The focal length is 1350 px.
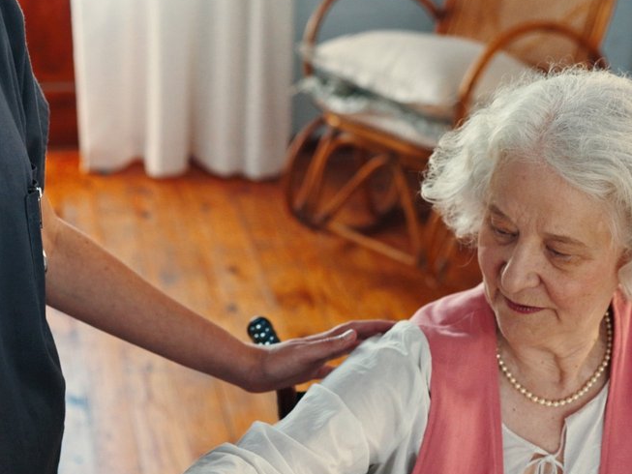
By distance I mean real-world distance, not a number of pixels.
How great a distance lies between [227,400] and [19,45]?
185 centimetres

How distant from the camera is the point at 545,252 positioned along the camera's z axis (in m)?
1.39

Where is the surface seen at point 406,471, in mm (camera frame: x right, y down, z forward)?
(91, 240, 1391)

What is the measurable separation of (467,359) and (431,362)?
38 millimetres

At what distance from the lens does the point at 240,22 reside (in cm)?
421

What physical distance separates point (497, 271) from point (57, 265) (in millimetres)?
454

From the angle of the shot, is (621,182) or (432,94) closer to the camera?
(621,182)

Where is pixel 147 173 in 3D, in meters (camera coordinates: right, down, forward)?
(-0.54, -0.20, 4.34)

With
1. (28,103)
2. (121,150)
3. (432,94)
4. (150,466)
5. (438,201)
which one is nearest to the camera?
(28,103)

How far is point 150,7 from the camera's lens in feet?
13.5

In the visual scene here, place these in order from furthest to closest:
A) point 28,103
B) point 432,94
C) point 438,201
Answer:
point 432,94, point 438,201, point 28,103

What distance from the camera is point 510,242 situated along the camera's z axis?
1.41 meters

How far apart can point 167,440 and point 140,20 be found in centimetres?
176

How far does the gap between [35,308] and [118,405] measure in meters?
1.86

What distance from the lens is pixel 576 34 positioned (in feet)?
11.5

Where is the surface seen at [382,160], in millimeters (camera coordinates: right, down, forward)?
(185, -216, 3835)

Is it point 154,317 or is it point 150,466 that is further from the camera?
point 150,466

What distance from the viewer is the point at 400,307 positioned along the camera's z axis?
3462 millimetres

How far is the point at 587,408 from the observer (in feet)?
4.69

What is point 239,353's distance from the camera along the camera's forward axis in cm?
143

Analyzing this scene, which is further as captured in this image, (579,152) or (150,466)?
(150,466)

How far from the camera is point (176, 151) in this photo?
170 inches

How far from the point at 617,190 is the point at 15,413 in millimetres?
628
